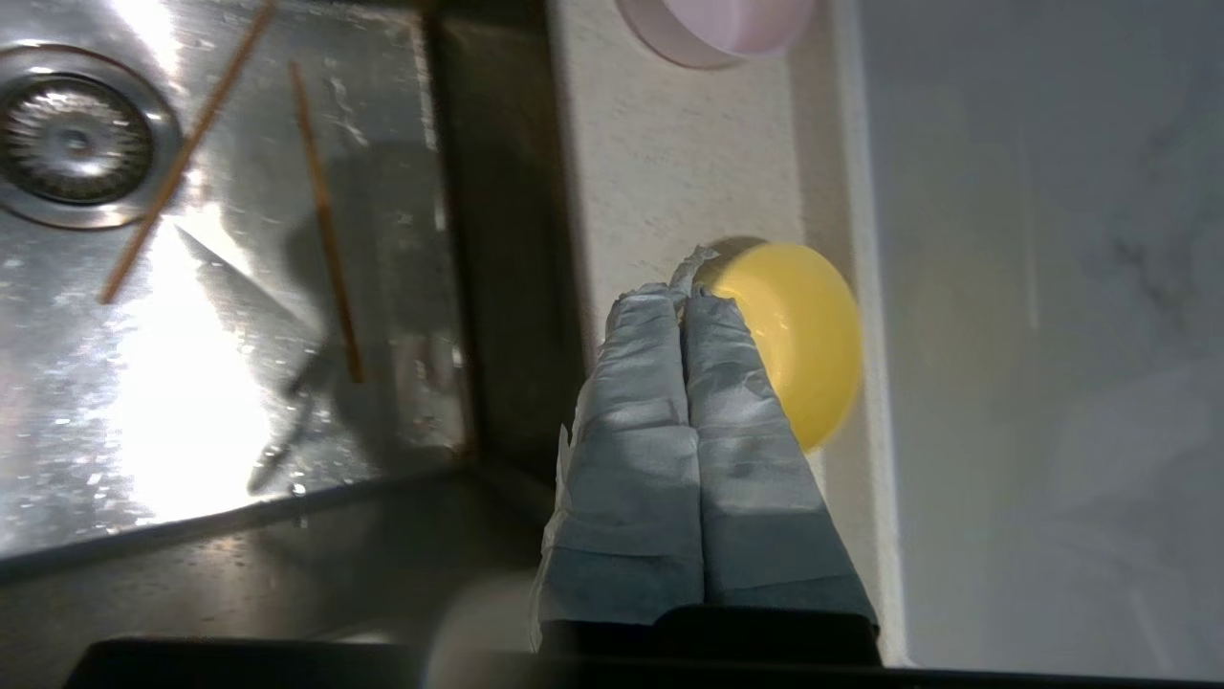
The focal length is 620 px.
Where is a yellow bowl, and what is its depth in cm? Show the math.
Position in the image: (808, 335)
Endpoints: (738, 238), (851, 405)
Size in the image = sqrt((851 - 738)^2 + (405 - 238)^2) = 202 px
Physical size: about 12.0 cm
Distance = focal length * physical size / size in the image = 620 * 12.0 / 202 = 36.8 cm
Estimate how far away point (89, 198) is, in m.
0.390
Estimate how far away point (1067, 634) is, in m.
0.304
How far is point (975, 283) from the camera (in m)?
0.323
